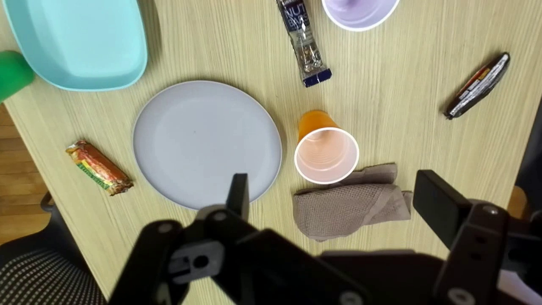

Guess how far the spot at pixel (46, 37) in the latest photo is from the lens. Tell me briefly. The spot at pixel (46, 37) in the latest photo sits about 47.5 cm away.
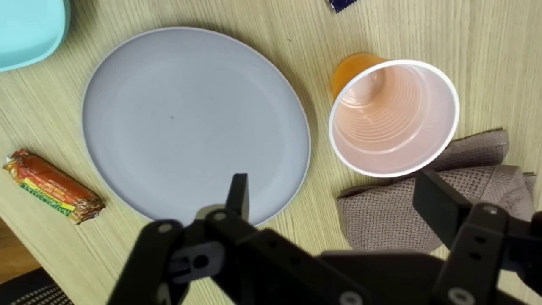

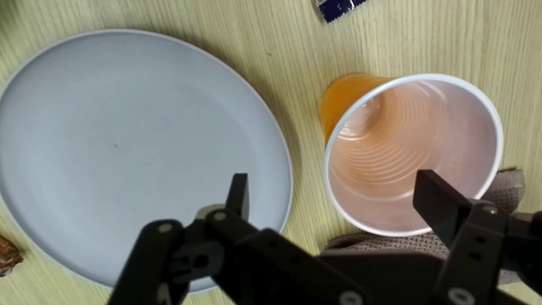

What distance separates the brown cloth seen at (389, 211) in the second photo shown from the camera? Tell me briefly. Its depth is about 38.2 cm.
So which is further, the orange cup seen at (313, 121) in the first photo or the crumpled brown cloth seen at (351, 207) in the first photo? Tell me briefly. the crumpled brown cloth
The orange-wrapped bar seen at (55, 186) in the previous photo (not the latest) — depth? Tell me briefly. Maybe 39.1 cm.
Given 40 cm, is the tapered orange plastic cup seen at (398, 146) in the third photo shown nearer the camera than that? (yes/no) Yes.
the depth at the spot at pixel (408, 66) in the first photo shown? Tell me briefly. It's 50.0 cm away.
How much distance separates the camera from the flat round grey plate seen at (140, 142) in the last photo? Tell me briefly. Somewhere near 28.1 cm.
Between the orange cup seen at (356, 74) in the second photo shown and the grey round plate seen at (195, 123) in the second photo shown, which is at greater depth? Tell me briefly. The grey round plate is farther.
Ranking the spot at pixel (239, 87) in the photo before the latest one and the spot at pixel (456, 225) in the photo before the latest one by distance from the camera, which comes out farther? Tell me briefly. The spot at pixel (239, 87) in the photo before the latest one, I'd say.
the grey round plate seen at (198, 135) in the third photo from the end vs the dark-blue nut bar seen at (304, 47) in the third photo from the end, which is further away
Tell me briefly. That's the grey round plate.
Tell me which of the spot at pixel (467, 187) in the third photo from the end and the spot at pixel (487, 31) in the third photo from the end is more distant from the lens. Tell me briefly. The spot at pixel (467, 187) in the third photo from the end lies farther out.
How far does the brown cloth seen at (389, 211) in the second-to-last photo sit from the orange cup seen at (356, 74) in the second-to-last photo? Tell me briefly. Straight line: 22.4 cm.
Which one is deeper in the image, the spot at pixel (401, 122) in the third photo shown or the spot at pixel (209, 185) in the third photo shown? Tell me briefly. The spot at pixel (209, 185) in the third photo shown is further away.
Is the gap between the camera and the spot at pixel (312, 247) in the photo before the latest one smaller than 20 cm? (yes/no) No.
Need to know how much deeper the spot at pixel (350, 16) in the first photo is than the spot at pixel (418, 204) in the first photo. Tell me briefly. It's 26.5 cm deeper.
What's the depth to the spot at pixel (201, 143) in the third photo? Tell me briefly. Estimated at 28.2 cm.
